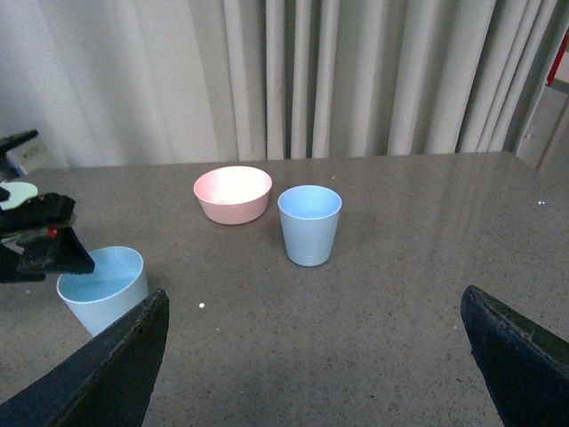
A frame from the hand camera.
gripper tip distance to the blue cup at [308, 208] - 37 centimeters
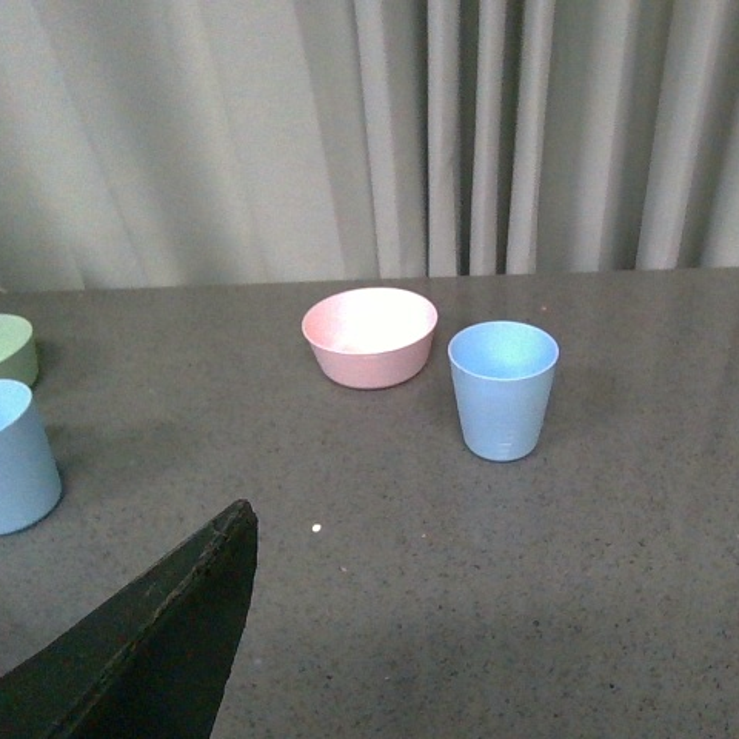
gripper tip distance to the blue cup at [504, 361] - 37 centimeters
